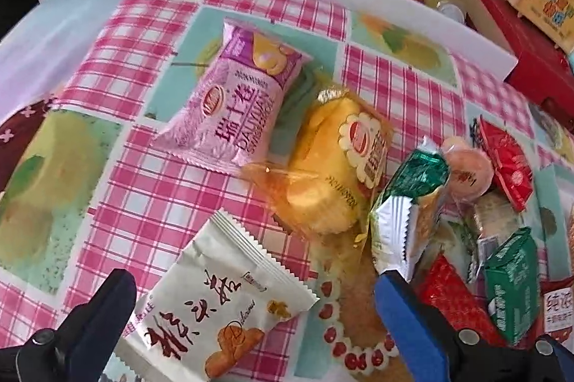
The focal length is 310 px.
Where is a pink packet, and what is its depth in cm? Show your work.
Position in the image: (222, 129)
Opposite edges: (198, 83), (274, 123)
Span in pixels = √((274 - 198)² + (123 - 83)²) = 86 px
Real span ≈ 4.7 cm
Distance from the camera = focal length × real span / span in pixels = 310 × 4.7 / 86 = 16.9 cm
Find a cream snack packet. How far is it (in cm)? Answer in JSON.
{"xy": [225, 292], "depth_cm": 13.3}
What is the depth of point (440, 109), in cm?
22.1
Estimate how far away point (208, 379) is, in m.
0.12
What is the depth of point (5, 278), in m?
0.14
